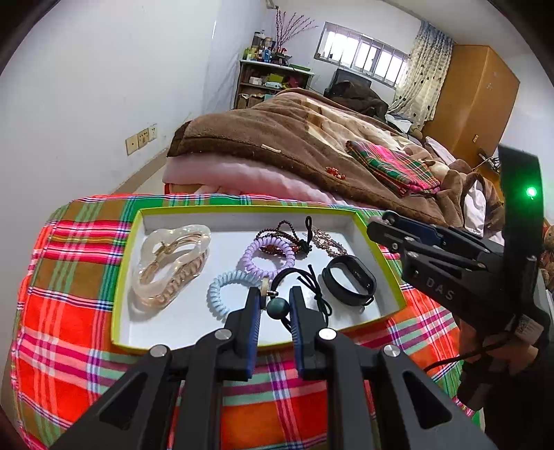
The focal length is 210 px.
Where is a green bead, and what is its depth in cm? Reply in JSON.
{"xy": [278, 306], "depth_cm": 11.1}
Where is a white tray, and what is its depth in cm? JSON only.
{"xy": [173, 322], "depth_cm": 16.4}
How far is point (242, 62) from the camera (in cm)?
154.7
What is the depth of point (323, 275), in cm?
22.7
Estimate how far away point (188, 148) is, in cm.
37.9
